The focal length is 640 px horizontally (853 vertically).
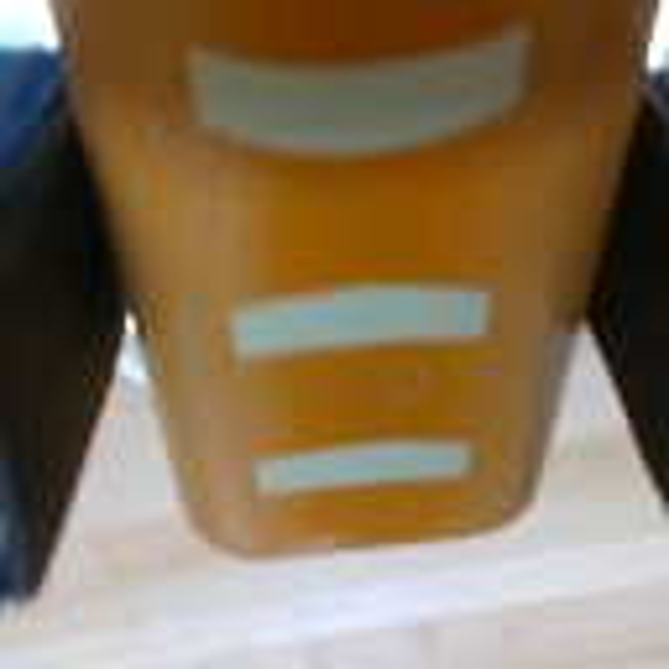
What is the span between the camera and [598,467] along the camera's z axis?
35.2 centimetres

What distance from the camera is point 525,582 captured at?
40.0 cm

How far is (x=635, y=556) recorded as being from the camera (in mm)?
382

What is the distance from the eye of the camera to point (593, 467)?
1.156 feet

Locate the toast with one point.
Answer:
(352, 290)

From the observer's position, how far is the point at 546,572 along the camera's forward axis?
395mm
